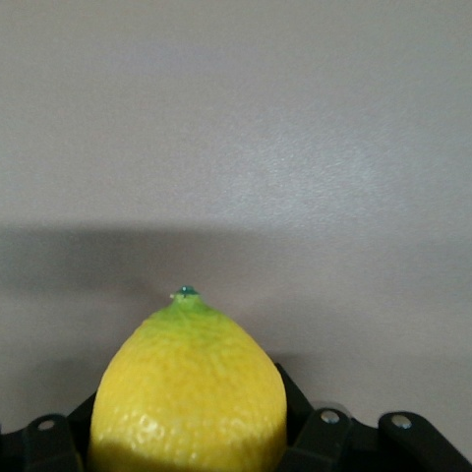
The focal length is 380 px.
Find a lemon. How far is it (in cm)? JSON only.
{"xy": [190, 398], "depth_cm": 10.6}
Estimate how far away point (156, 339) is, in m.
0.122
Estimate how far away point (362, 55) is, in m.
0.170
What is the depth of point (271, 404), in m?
0.117
